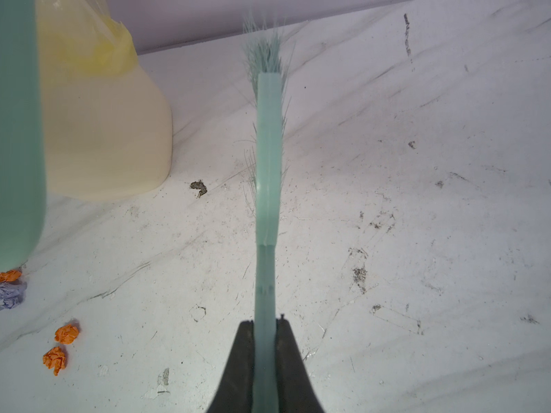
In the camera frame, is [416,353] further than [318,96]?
No

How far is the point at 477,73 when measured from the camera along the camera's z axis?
1.013 ft

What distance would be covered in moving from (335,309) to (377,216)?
116 millimetres

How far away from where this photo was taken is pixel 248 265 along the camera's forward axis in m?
0.314

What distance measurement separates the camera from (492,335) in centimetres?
24.9

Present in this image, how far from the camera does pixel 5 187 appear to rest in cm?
6.5

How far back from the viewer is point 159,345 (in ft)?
1.031

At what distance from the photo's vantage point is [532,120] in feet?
0.931

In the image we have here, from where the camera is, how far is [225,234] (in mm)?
331

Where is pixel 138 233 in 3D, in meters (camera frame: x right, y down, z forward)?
(-0.221, 0.040, 0.362)

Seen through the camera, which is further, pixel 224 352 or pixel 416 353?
pixel 224 352

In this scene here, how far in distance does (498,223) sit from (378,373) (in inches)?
7.86

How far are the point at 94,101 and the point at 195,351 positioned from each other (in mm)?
305

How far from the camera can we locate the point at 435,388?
0.814 feet

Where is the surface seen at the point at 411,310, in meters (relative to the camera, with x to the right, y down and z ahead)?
(0.148, 0.106, 0.266)

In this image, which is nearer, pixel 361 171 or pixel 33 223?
pixel 33 223

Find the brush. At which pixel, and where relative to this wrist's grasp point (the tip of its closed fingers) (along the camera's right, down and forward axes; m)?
[268, 160], offset (0.004, -0.064, -0.005)

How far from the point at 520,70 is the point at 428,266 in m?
0.255
